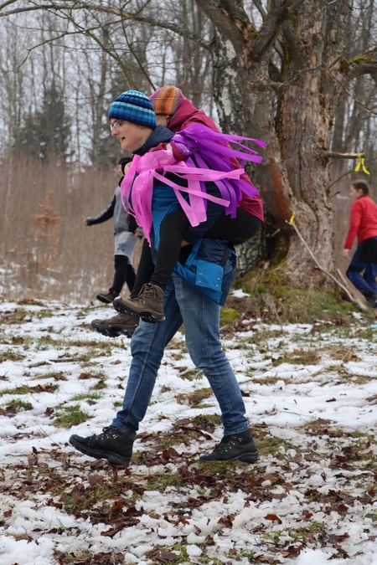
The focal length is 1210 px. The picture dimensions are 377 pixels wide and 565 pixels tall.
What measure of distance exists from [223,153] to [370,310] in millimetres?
11137

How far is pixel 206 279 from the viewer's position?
6.06 metres

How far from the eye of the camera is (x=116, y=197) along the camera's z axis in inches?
677

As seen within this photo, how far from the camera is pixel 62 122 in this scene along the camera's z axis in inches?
2295

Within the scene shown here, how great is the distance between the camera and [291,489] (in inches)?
240

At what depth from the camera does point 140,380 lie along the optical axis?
6.45 m

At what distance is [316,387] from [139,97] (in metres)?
4.20

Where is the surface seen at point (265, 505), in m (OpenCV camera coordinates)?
(0.37, 1.06, 5.70)

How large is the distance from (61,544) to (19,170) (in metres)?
38.9

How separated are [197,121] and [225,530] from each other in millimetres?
2128

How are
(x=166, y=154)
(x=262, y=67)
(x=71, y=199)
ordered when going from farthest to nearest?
1. (x=71, y=199)
2. (x=262, y=67)
3. (x=166, y=154)

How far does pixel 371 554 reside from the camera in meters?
4.66

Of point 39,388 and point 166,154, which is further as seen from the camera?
point 39,388

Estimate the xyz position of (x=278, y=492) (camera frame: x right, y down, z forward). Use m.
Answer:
(0.45, 1.05, 6.03)

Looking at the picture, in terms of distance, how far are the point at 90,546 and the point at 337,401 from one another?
4.16 meters

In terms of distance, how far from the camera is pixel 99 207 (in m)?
42.7

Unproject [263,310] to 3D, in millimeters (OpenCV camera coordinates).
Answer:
(984, 363, 15852)

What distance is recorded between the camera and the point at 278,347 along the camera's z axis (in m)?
12.8

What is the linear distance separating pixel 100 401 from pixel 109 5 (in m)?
8.10

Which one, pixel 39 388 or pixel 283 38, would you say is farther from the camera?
pixel 283 38

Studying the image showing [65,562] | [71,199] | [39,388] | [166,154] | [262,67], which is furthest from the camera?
[71,199]

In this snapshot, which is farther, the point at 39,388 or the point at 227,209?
the point at 39,388

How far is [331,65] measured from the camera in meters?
16.0
